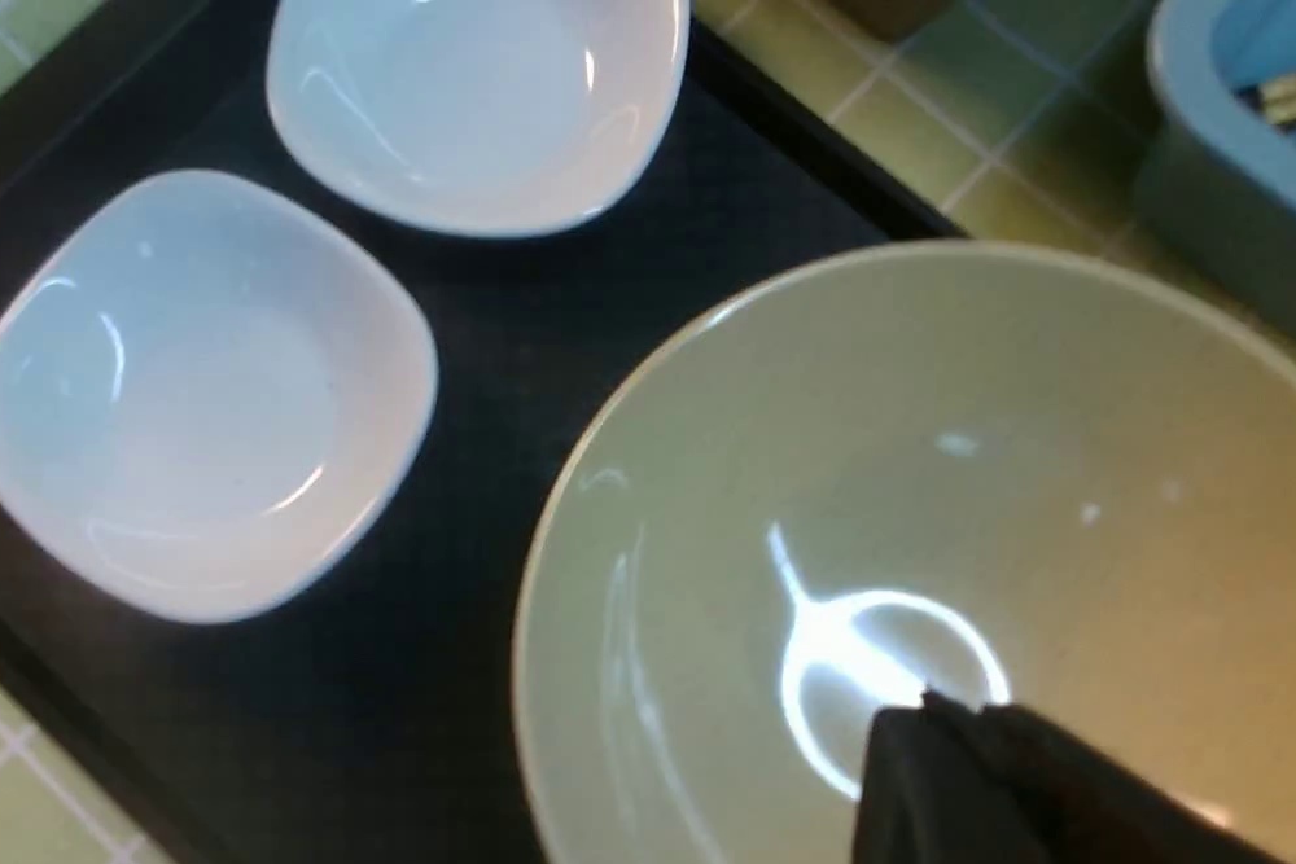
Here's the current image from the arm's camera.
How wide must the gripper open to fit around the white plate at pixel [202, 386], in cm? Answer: 12.9 cm
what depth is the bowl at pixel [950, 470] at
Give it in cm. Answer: 32.1 cm
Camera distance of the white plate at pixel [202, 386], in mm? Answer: 373 mm
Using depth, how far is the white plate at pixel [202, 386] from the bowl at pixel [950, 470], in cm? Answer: 22.6 cm
